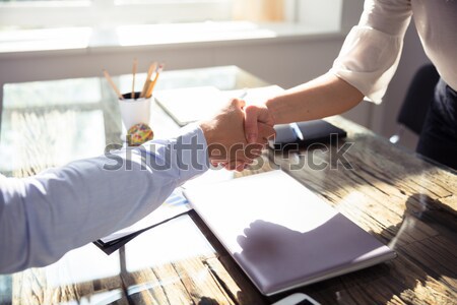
> width check, the white cup vs 4 centimeters: is it wider
True or false?
true
> Which has the larger distance to the camera, the black office chair or the pencil near <133, 81>? Reply in plain English.
The black office chair is more distant.
> depth from camera for the white cup
A rough figure will do. Reply in plain English.
It's about 157 centimeters away.
